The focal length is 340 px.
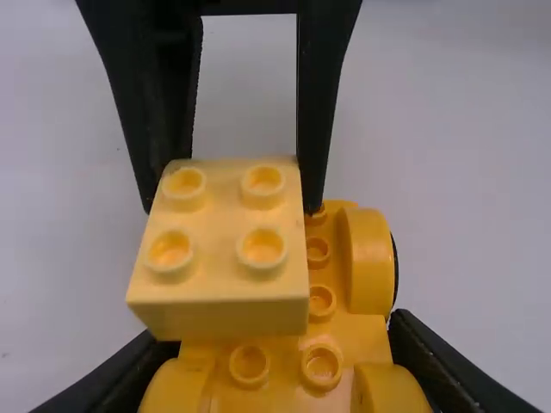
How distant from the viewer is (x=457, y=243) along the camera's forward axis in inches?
5.21

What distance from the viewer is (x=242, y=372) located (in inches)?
2.78

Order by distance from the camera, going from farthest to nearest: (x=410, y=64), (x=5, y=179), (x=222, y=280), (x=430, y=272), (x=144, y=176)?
(x=410, y=64) > (x=5, y=179) > (x=430, y=272) > (x=144, y=176) > (x=222, y=280)

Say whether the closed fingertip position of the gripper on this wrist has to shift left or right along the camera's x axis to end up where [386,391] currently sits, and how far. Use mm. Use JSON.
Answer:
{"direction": "right", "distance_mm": 20}

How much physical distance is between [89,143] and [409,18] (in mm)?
267

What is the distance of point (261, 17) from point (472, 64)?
164mm

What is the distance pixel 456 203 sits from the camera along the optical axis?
146 millimetres

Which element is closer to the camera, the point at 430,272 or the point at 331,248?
the point at 331,248

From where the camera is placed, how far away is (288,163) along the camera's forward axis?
8.5 centimetres

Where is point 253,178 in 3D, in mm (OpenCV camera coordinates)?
(-7, -7, 79)

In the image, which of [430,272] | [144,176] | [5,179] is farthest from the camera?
[5,179]

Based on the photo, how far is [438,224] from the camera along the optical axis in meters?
0.14

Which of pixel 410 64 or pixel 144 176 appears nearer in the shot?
pixel 144 176

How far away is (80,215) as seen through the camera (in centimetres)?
13.3

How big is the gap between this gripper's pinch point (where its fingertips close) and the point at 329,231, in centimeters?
3.1

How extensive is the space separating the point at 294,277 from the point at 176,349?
0.113 feet

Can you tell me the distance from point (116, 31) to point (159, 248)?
0.05 meters

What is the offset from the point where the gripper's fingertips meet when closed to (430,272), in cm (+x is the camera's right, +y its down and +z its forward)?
(5.4, -1.1, 2.8)

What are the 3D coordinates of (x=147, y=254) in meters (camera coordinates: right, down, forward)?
(-0.025, 0.008, 0.062)

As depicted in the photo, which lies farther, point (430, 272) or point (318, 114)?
point (430, 272)

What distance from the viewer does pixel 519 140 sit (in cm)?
17.6

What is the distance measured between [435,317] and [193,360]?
0.08 meters

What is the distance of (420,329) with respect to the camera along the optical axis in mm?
76

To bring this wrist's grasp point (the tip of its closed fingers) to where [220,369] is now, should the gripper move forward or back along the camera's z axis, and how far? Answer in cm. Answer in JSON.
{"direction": "back", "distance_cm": 2.5}

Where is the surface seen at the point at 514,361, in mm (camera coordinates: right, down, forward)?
(71, 47, 103)

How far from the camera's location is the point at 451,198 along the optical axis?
0.486ft
